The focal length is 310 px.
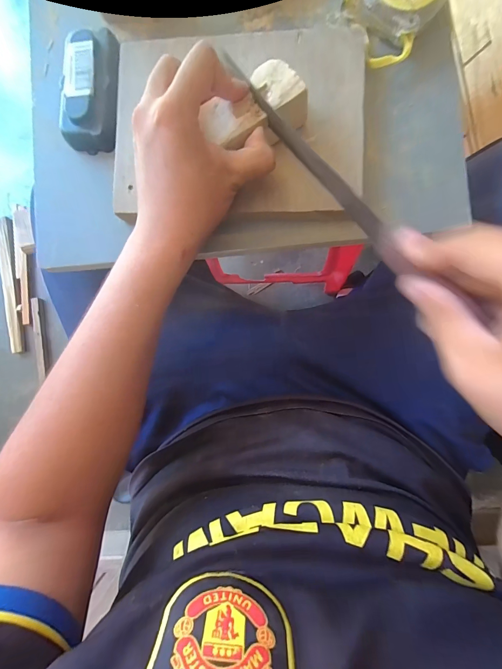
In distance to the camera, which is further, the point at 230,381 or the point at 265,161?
the point at 230,381

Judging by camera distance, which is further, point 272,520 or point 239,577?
point 272,520

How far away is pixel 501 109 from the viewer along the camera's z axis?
0.429 meters

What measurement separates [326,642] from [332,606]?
0.061ft

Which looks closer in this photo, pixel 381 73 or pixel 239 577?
pixel 239 577

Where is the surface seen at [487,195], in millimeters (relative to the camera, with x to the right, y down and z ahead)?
(236, -139, 307)

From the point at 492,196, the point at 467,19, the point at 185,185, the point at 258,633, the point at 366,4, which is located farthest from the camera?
the point at 467,19

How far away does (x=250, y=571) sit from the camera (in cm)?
18.4

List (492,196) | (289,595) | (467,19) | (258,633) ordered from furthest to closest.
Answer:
(467,19), (492,196), (289,595), (258,633)

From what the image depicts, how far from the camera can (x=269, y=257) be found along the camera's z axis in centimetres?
75.6

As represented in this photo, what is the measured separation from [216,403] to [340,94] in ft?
1.023

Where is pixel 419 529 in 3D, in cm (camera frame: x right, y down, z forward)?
(12.4, 14.3, 22.6)

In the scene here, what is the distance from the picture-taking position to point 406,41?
26.3 cm

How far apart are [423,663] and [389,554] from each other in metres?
0.060

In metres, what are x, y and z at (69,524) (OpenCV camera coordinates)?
(-0.128, 0.133, 0.217)

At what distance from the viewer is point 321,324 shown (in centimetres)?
34.5

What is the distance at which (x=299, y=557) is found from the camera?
192mm

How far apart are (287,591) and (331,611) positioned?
25 millimetres

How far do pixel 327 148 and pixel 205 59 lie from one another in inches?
4.58

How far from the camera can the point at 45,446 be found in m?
0.212

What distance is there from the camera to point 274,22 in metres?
0.289

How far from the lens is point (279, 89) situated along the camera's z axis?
228 millimetres

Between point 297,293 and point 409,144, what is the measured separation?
47.2 cm
